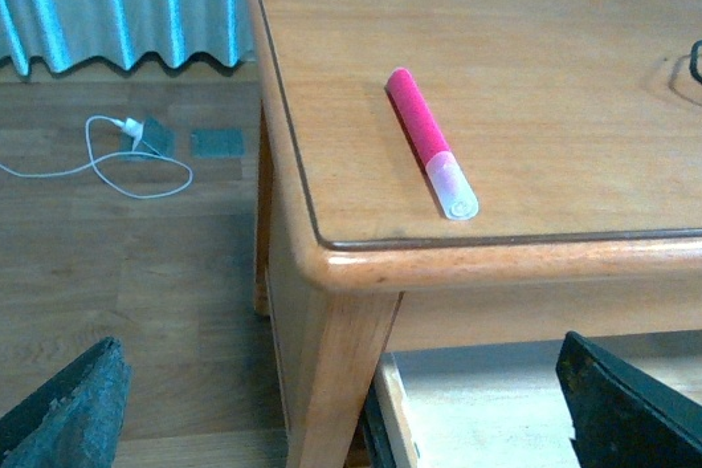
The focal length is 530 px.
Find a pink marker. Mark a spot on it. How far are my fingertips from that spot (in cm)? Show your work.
Where the fingertips would meet: at (337, 350), depth ≈ 10.2 cm
Pink marker: at (460, 203), depth ≈ 26.1 cm
Ahead = object depth - fingertip depth = 26.1 - 10.2 = 15.9 cm
Right of the fingertips ≈ 7.7 cm
Down from the fingertips ≈ -4.3 cm
Straight-line distance = √(ahead² + right² + down²) = √(15.9² + 7.7² + (-4.3)²) = 18.2 cm
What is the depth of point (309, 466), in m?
0.413
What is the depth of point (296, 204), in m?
0.269
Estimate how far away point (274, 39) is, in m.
0.421
